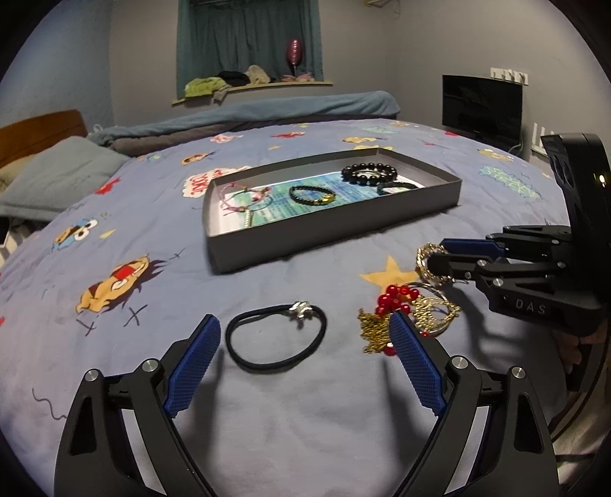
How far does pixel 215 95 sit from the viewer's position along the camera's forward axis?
1720 millimetres

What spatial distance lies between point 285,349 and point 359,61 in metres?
2.795

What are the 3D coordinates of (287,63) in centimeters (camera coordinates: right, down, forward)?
(-22.3, -230.6, 218.0)

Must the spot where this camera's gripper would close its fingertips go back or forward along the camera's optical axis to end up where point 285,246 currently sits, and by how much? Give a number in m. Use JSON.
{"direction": "forward", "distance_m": 0.063}

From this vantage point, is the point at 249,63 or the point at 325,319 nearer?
the point at 325,319

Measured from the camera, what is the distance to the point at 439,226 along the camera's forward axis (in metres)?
0.214

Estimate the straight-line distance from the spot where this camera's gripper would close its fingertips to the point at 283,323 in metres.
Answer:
0.019

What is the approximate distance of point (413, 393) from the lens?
107 millimetres

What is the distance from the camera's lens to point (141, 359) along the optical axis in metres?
0.111

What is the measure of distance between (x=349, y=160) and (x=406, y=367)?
1.155ft

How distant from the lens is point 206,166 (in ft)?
1.683

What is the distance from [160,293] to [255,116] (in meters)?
1.154

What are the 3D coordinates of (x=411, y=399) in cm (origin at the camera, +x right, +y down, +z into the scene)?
(6.0, 8.3, 10.4)

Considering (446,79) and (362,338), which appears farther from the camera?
(446,79)

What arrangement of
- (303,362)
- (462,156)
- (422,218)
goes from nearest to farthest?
(303,362)
(422,218)
(462,156)

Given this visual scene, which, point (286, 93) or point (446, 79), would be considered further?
point (286, 93)

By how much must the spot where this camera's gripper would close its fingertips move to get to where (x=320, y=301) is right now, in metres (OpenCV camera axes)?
(0.010, -0.002, 0.025)

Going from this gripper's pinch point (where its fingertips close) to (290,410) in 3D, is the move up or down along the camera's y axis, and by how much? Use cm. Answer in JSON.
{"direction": "down", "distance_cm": 4.8}

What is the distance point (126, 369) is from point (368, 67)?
9.491 feet

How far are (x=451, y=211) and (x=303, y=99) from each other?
119.8 centimetres

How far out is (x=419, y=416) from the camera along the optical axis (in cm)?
9.6

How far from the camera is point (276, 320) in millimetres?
142

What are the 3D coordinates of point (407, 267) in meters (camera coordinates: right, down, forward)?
(0.081, 0.012, 0.175)

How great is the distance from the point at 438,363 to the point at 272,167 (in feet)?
1.093

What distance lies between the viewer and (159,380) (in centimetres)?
6.2

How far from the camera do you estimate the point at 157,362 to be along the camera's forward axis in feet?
0.218

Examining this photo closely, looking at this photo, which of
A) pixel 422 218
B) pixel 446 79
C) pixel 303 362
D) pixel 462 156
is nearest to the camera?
pixel 303 362
